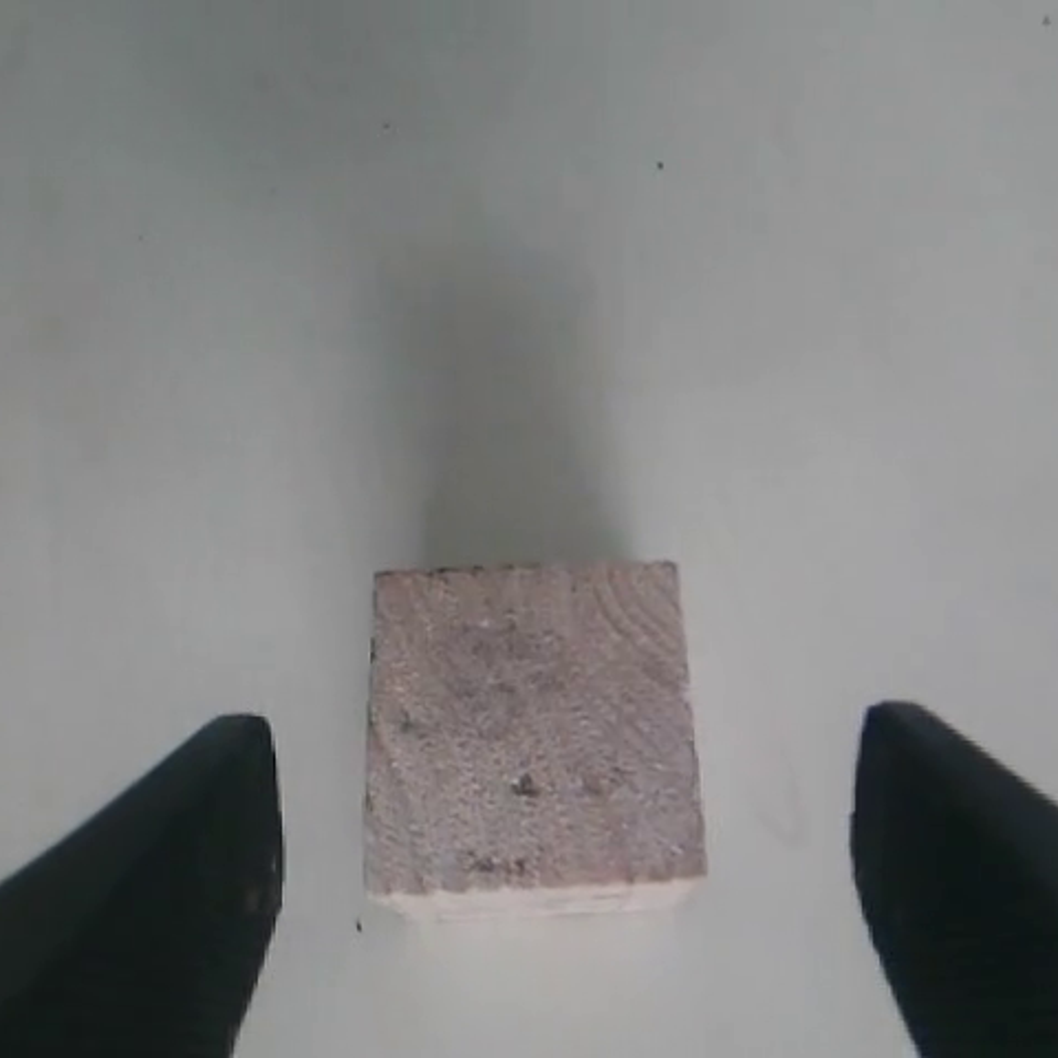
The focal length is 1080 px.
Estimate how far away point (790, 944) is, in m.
0.202
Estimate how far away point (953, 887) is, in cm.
9.5
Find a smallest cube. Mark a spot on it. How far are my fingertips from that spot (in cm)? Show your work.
Where the fingertips would meet: pixel (568, 790), depth ~ 12.0 cm
Smallest cube: pixel (530, 728), depth ~ 16.9 cm
Forward = object depth - fingertip depth = 16.9 - 12.0 = 4.9 cm
Right of the fingertips ~ -0.5 cm
Down from the fingertips ~ 0.4 cm
Total distance = sqrt(forward**2 + right**2 + down**2) = sqrt(4.9**2 + (-0.5)**2 + 0.4**2) = 4.9 cm
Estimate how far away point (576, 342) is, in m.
0.259
